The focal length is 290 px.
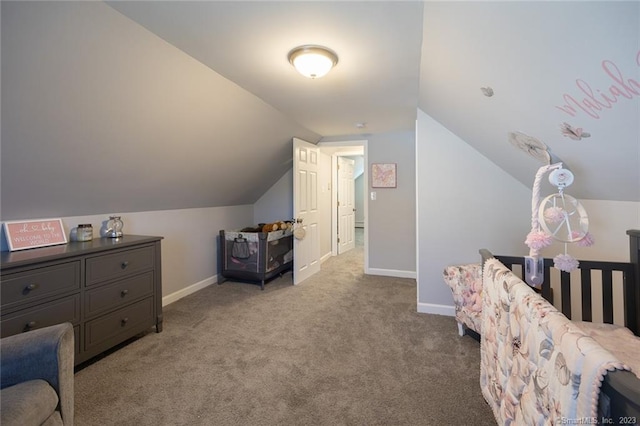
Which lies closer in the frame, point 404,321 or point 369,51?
point 369,51

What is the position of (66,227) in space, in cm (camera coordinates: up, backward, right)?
(-11, -226, -200)

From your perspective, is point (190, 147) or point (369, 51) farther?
point (190, 147)

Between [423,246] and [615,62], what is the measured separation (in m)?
2.04

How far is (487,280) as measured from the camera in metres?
1.43

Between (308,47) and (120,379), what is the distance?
238 cm

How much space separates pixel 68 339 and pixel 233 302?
199cm

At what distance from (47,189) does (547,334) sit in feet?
9.25

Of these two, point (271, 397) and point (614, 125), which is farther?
point (271, 397)

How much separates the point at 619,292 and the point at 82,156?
3.78m

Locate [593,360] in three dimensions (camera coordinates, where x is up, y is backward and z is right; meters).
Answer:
(-0.34, -0.66, 0.63)

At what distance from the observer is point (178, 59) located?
1806 mm

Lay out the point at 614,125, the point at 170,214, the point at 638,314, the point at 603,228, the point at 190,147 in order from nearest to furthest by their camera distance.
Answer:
the point at 614,125
the point at 638,314
the point at 603,228
the point at 190,147
the point at 170,214

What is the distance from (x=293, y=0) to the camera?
1340mm

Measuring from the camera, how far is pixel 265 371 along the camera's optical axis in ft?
6.25

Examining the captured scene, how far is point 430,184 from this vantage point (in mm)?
2779

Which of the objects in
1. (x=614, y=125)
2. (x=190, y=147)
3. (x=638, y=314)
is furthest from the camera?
(x=190, y=147)

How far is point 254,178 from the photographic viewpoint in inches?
157

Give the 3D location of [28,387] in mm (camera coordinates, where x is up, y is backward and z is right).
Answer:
(-653, -1070, -1090)

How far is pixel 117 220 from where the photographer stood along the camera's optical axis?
2496 millimetres

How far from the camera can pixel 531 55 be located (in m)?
1.15

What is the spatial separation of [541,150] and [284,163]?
10.5 feet

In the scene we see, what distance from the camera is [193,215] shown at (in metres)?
3.50
